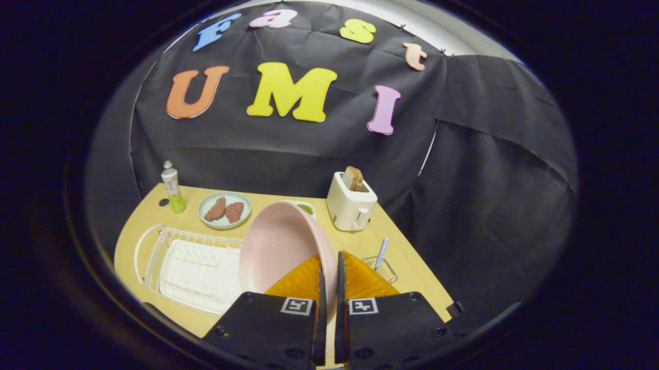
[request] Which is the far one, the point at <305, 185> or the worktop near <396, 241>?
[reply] point at <305, 185>
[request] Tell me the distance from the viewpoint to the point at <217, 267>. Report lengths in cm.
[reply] 29.6
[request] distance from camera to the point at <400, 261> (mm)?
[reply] 481
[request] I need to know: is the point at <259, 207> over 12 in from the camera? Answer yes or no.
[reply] yes
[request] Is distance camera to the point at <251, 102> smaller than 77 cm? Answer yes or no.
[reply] yes
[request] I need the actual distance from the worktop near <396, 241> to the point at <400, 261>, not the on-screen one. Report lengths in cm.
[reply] 11.2
